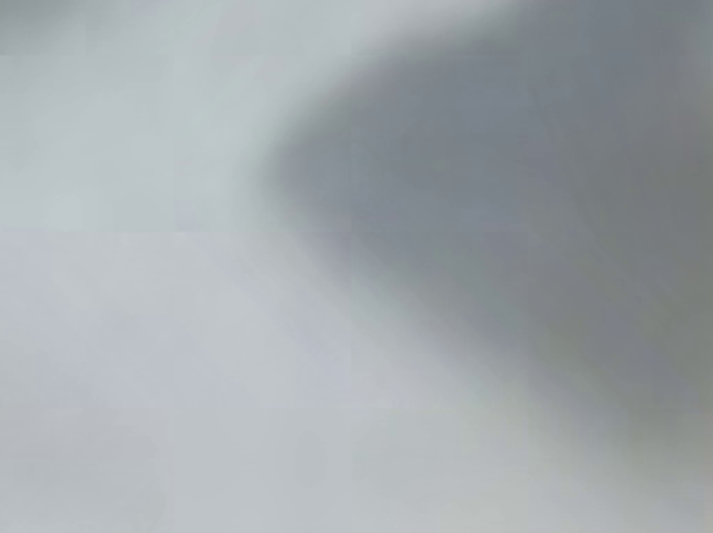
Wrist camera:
Point (15, 415) sits deeper in the scene than point (103, 9), by 2.3 centimetres.
Between point (34, 321) and point (548, 236), the greater distance from the camera belongs to point (34, 321).
As the crow flies, point (225, 214) to point (548, 236) is 2.2 centimetres.
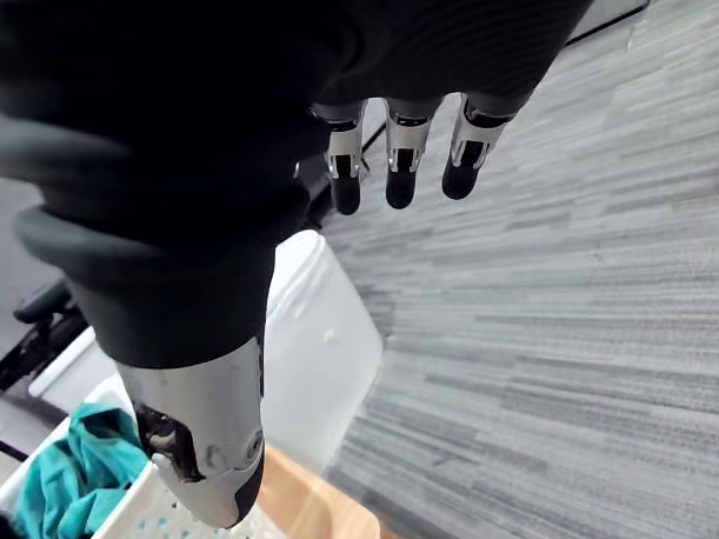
Point (618, 418) sits deeper in the scene than point (663, 492), by 9.5 centimetres.
Between point (559, 454) and point (441, 443), the greater distance from the camera belongs to point (441, 443).
As the crow flies, point (440, 345) to point (496, 390) is 16.4 centimetres.
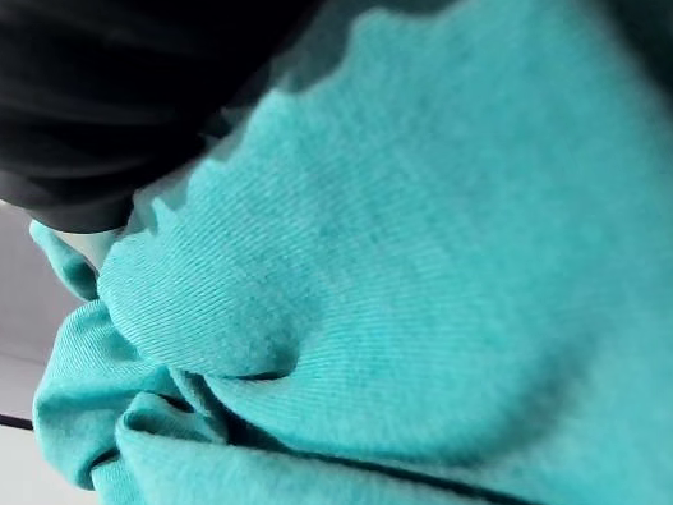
Point (128, 380) sits deeper in the scene than point (479, 1), by 4.7 centimetres.
Between point (631, 494) and point (263, 417), the greater distance from the camera belongs to point (263, 417).
As the crow flies, point (263, 417) to point (631, 494) is 4.6 centimetres.
